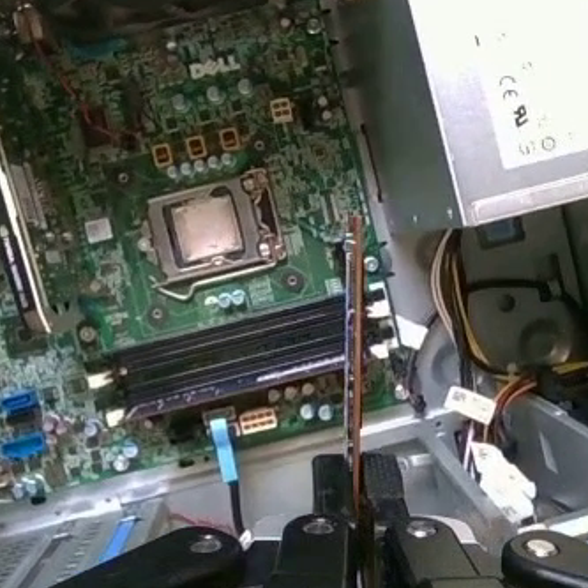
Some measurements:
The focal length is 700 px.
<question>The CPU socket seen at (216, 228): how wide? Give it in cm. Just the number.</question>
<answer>6.8</answer>
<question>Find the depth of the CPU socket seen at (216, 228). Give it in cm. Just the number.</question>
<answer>37.2</answer>
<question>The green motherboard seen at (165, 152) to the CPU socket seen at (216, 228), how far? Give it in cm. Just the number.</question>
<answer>4.8</answer>
